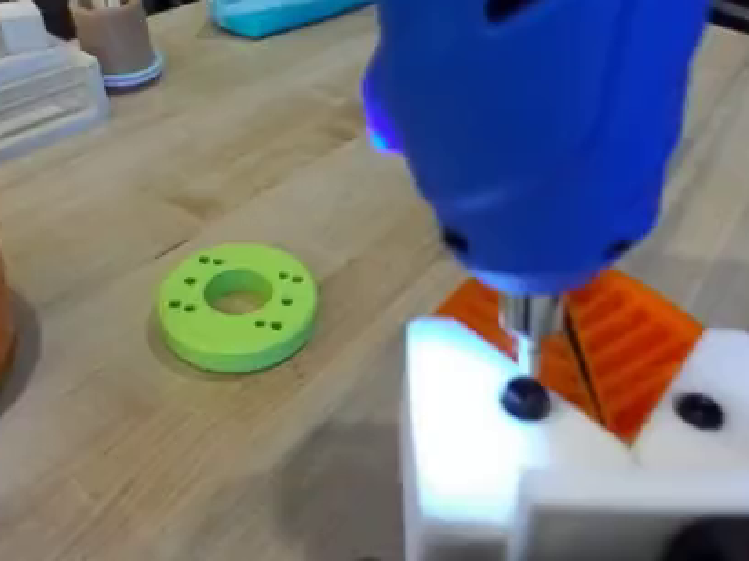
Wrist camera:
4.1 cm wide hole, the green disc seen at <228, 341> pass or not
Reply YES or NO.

NO

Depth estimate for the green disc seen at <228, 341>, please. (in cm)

about 34.5 cm

